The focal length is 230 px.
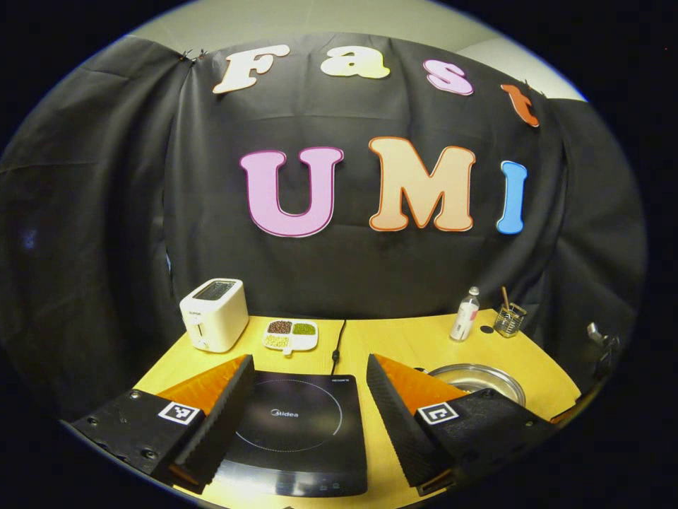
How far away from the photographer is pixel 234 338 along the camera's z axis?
1.674 ft

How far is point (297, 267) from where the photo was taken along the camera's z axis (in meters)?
0.659

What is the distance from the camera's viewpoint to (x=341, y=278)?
2.209 ft

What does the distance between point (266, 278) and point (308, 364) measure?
32.4 centimetres

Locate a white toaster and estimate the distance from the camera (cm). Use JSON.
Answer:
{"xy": [214, 322], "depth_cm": 44.3}

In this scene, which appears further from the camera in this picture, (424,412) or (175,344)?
(175,344)

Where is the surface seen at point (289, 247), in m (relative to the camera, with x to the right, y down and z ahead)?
(-0.144, -0.022, 0.643)

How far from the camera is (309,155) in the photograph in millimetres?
569

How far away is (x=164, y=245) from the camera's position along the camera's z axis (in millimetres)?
613

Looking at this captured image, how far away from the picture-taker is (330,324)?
0.668m

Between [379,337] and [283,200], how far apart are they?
0.522 metres

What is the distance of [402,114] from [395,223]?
38.6 cm

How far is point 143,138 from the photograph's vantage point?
44.8 centimetres

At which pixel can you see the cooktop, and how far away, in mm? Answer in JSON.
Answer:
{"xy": [294, 424], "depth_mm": 258}

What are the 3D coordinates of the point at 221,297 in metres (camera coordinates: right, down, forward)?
(-0.288, 0.120, 0.493)

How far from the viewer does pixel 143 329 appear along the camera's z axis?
53.4 cm

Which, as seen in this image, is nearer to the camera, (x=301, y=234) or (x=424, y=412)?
(x=424, y=412)

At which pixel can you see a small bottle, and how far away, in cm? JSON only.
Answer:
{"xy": [465, 313], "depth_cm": 55.3}

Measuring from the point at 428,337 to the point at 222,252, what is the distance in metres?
0.702

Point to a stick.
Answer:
(505, 296)
